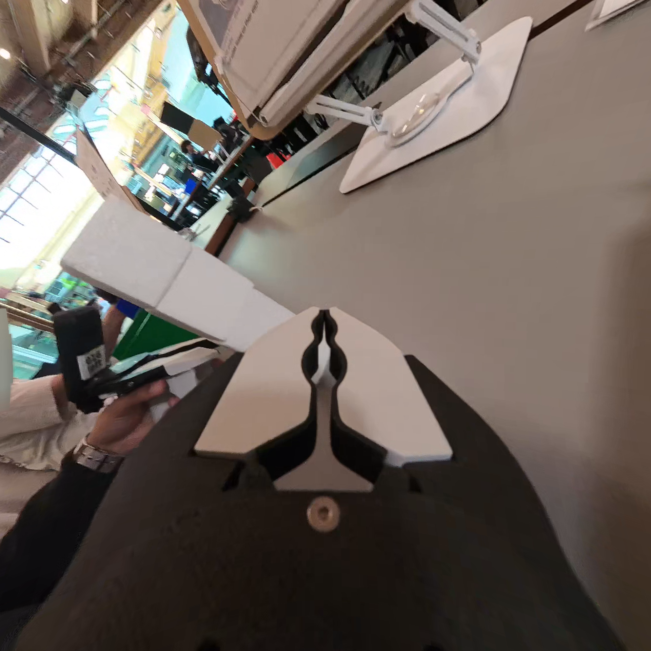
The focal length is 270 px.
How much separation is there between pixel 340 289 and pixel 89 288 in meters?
6.107

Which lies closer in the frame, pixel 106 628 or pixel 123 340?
pixel 106 628

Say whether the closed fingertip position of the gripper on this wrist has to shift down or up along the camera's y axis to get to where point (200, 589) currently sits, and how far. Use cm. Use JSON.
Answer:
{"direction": "down", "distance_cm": 4.7}

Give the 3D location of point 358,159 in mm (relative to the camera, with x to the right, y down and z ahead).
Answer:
(51, -257, 424)

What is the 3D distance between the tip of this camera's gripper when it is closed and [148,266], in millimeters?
112

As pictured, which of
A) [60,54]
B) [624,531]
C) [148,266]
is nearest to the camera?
[624,531]

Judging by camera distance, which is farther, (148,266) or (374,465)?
(148,266)

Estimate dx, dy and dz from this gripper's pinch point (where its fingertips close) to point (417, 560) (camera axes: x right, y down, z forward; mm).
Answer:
(16, 46, -101)

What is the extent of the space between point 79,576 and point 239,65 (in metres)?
0.434

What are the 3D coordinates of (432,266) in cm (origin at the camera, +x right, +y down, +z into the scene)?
(8.9, -4.9, 22.6)

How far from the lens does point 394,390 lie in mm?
83

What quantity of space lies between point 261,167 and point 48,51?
4.593 metres

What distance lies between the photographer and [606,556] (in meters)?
0.102

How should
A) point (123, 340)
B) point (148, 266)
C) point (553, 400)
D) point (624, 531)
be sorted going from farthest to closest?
point (123, 340) > point (148, 266) > point (553, 400) > point (624, 531)

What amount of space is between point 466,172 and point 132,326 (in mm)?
753

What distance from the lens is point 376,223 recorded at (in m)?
0.315

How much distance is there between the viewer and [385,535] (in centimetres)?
4.8

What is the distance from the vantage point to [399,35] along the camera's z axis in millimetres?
2230

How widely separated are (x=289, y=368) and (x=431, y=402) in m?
0.045

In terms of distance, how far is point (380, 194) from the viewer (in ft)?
1.107

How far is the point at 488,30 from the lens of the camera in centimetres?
33.6

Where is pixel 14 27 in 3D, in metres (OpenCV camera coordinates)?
(-4.196, -4.026, 3.688)

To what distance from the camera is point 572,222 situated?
6.52 inches

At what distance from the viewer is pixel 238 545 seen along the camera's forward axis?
0.046 m

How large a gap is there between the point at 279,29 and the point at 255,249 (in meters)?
0.370

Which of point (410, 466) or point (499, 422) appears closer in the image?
point (410, 466)

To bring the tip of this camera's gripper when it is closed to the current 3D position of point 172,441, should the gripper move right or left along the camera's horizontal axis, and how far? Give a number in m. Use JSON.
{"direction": "left", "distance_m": 0.037}
